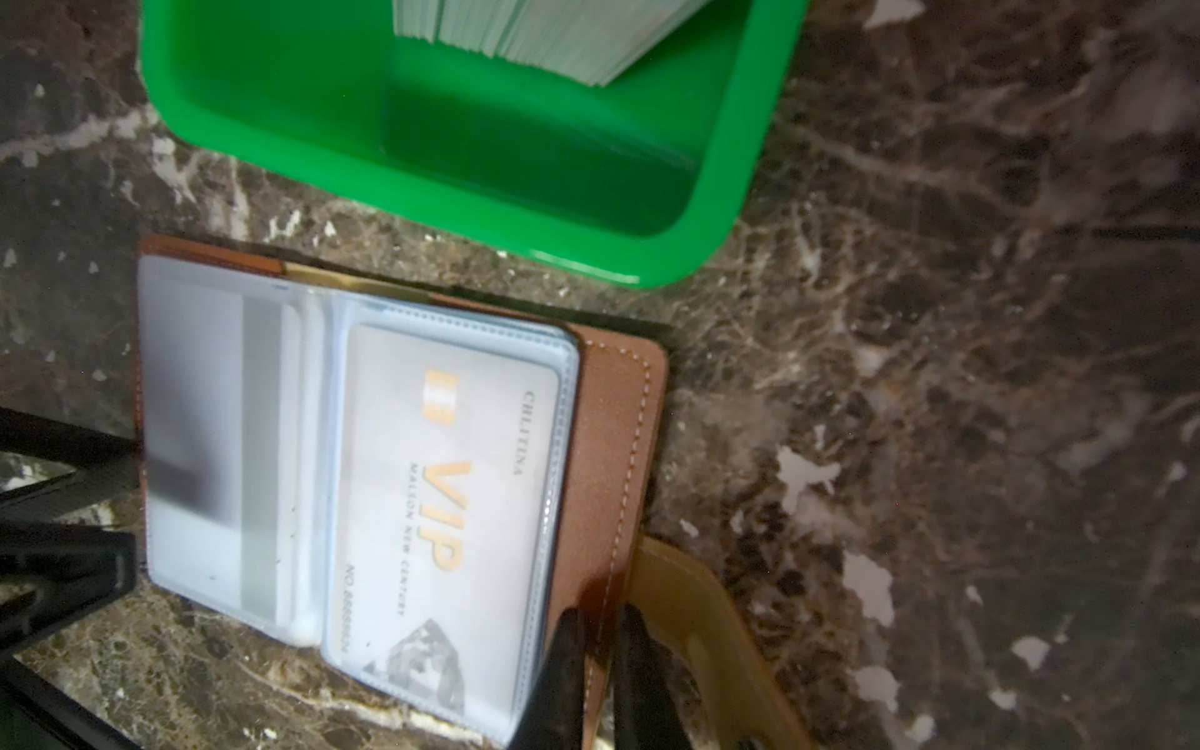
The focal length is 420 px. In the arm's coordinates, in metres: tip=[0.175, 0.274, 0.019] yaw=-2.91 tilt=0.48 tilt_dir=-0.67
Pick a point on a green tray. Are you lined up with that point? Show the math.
Green tray: at (602, 180)
Going straight down, the gripper lands at: (601, 609)
Error right in the picture ≈ 0.002 m
Error up in the picture ≈ 0.092 m
Picture right, in the arm's axes = (cos(yaw), sin(yaw)) = (cos(-2.91), sin(-2.91)) = (-0.973, -0.230)
Picture up, in the arm's axes = (-sin(yaw), cos(yaw)) = (0.230, -0.973)
Move = error right * picture right + error up * picture up = 0.002 * (-0.973, -0.230) + 0.092 * (0.230, -0.973) = (0.019, -0.090) m
Target = tip + move = (0.175, 0.274) + (0.019, -0.090) = (0.194, 0.184) m
Length of the move = sqrt(0.019^2 + (-0.090)^2) = 0.092 m
Lined up (within 0.02 m)? 0.092 >= 0.02, so no
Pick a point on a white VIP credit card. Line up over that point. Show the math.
White VIP credit card: at (452, 428)
Going straight down, the gripper lands at: (601, 609)
Error right in the picture ≈ -0.031 m
Error up in the picture ≈ 0.042 m
Picture right, in the arm's axes = (cos(yaw), sin(yaw)) = (cos(-2.91), sin(-2.91)) = (-0.973, -0.230)
Picture up, in the arm's axes = (-sin(yaw), cos(yaw)) = (0.230, -0.973)
Move = error right * picture right + error up * picture up = -0.031 * (-0.973, -0.230) + 0.042 * (0.230, -0.973) = (0.040, -0.034) m
Target = tip + move = (0.175, 0.274) + (0.040, -0.034) = (0.215, 0.240) m
Length of the move = sqrt(0.040^2 + (-0.034)^2) = 0.052 m
Lined up to begin with (within 0.02 m)? 0.052 >= 0.02, so no
